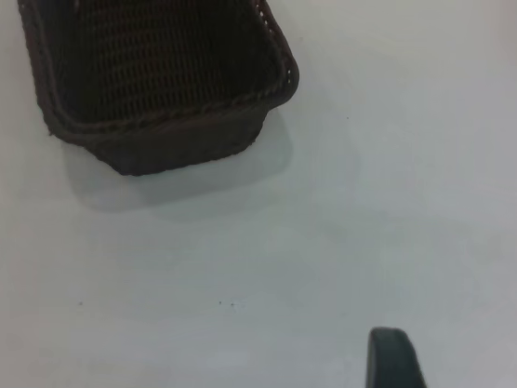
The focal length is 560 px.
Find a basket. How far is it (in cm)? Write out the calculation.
Pixel: (166, 140)
Edges: (34, 87), (297, 87)
Span in pixels = 297 − 34 = 263 px
Physical span ≈ 18.6 cm
Distance from the camera = focal length × physical span ÷ span in pixels = 560 × 18.6 ÷ 263 = 39.6 cm
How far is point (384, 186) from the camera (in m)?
0.53
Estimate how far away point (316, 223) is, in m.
0.50
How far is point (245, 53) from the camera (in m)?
0.50
